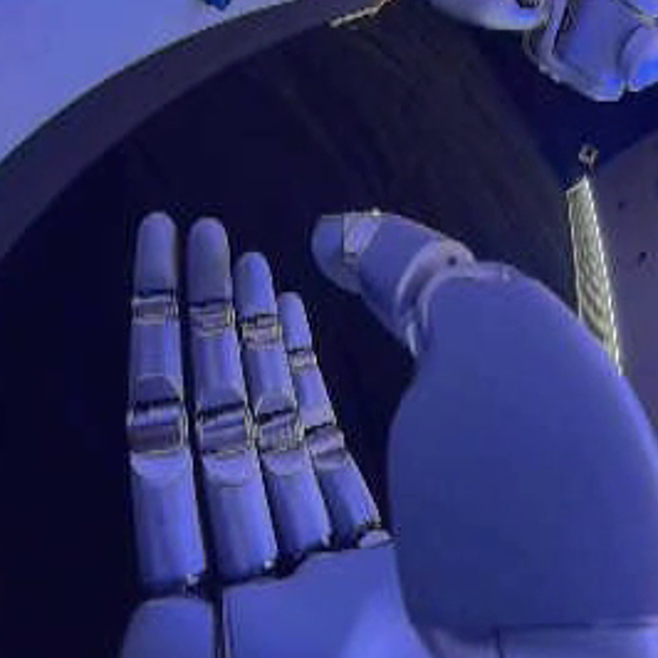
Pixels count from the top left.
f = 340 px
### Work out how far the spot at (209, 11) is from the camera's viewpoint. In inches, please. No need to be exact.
9 inches

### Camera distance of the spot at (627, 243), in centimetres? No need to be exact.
149 centimetres

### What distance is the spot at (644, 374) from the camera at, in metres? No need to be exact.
1.13 metres

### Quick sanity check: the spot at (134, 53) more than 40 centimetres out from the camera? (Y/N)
N

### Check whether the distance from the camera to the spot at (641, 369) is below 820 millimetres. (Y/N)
N

